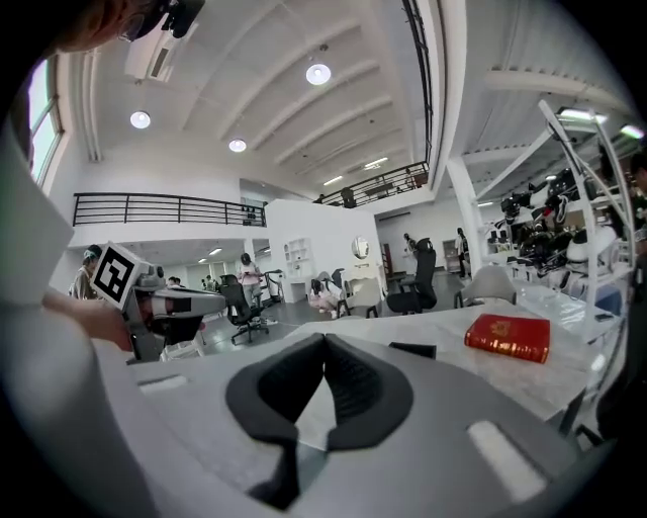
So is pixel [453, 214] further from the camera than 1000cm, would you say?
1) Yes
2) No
2
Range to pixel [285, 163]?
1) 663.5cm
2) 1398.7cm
1
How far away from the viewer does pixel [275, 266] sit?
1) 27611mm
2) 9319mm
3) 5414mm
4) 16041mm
3
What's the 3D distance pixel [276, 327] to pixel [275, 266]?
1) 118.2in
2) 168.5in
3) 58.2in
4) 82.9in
1
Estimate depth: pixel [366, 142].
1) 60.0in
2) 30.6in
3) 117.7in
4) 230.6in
4
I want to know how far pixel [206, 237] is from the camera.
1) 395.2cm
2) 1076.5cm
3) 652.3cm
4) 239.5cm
1
